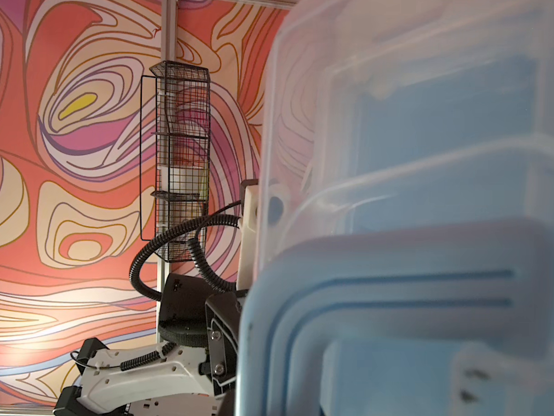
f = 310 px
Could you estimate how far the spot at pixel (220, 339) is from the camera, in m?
approximately 0.203 meters

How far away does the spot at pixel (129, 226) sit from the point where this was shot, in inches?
approximately 29.7 inches

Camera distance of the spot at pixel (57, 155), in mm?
approximately 723 millimeters

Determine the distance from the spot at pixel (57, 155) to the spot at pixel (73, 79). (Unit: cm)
approximately 16.7 centimeters

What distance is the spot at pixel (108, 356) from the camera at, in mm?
approximately 391 millimeters

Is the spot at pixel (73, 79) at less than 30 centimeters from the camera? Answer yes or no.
no

